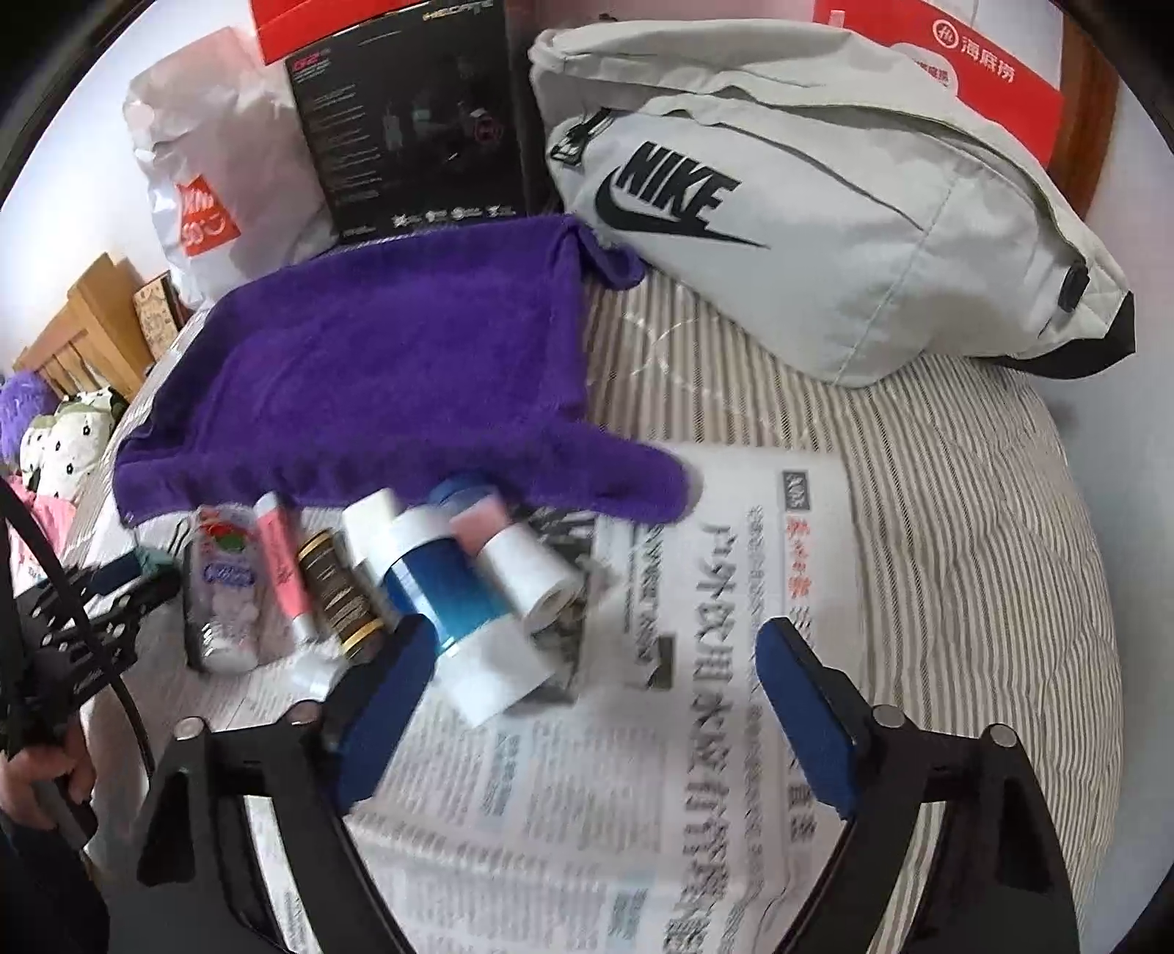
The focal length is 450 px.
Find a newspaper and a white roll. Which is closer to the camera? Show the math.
Newspaper: at (637, 806), depth ≈ 13.3 cm
White roll: at (536, 581), depth ≈ 15.7 cm
Depths: 13.3 < 15.7
Closer to the camera: newspaper
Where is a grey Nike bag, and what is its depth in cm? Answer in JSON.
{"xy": [792, 170], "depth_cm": 16.5}
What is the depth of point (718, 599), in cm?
17.3
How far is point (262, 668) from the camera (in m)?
0.161
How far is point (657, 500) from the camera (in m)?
0.187
